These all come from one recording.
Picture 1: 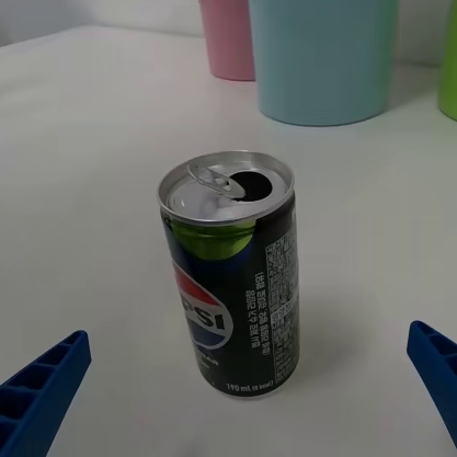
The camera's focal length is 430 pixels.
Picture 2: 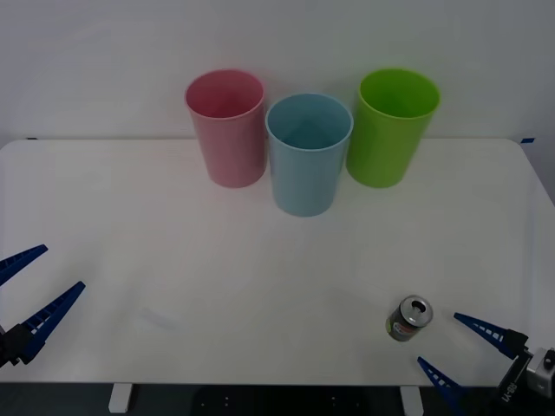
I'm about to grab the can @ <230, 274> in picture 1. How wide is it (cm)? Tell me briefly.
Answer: 5.0cm
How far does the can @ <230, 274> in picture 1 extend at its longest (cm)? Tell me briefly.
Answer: Roughly 11.0cm at its longest.
